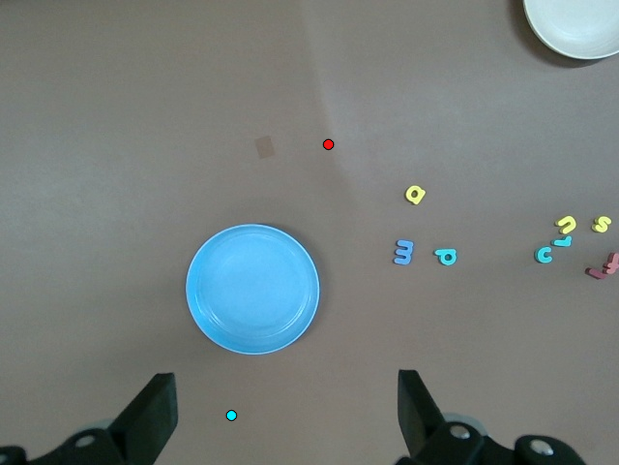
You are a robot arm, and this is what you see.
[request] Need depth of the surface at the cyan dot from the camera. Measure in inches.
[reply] The surface at the cyan dot sits about 23.8 in away.
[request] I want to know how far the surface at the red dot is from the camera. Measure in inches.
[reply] That's 21.9 in.
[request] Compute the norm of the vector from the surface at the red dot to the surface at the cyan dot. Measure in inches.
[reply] They're about 17.9 in apart.
